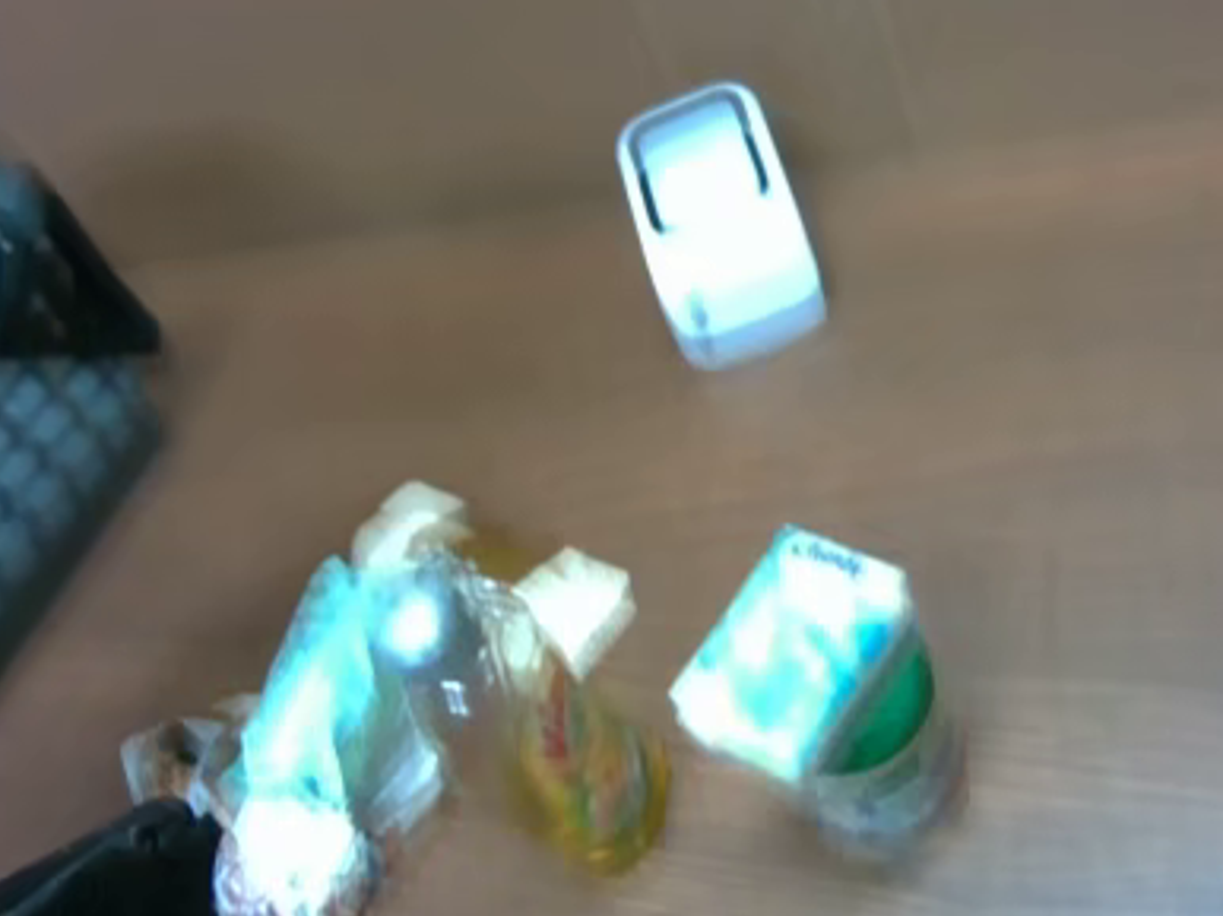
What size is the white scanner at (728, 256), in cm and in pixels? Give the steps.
True size ≈ 15.5 cm
Endpoints: (674, 104), (763, 352)
Size in the image = √((763 − 674)² + (352 − 104)²) = 263 px
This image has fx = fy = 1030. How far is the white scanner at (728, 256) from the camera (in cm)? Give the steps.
Distance from the camera = focal length × true size ÷ size in the image = 1030 × 15.5 ÷ 263 = 60.7 cm
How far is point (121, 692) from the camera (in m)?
0.588
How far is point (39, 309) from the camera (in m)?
0.329
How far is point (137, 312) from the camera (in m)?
0.390
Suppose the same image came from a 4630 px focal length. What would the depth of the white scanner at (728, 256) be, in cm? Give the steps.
Distance from the camera = focal length × true size ÷ size in the image = 4630 × 15.5 ÷ 263 = 272.9 cm
